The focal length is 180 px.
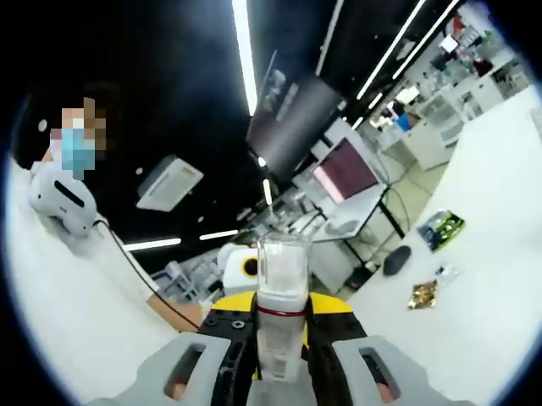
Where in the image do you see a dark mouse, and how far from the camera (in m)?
[395,260], 0.391 m

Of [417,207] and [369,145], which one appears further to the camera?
[369,145]

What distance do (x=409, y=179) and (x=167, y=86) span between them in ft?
12.526

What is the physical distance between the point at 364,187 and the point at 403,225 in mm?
1556

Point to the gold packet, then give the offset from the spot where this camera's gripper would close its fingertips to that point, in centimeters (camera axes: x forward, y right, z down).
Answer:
(423, 294), offset (11.5, 26.4, 10.7)

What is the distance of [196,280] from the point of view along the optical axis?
161.35 inches

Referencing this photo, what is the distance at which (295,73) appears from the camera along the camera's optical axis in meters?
0.487

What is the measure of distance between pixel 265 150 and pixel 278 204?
3.791 metres

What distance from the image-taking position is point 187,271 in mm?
4120

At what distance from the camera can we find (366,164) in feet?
1.942

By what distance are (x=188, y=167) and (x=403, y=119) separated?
3338mm

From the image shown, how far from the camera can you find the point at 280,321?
0.275 ft

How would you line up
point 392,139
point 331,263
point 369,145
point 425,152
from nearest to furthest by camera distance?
point 331,263 < point 425,152 < point 392,139 < point 369,145

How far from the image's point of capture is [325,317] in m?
0.076

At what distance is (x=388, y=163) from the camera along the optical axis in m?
3.000

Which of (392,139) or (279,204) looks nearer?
(392,139)

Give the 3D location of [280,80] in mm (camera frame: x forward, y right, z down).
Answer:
(554, -7, -506)

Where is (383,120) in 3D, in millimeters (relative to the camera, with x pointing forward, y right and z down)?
(3824, 2712, -2482)

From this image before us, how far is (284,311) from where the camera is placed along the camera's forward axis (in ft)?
0.280
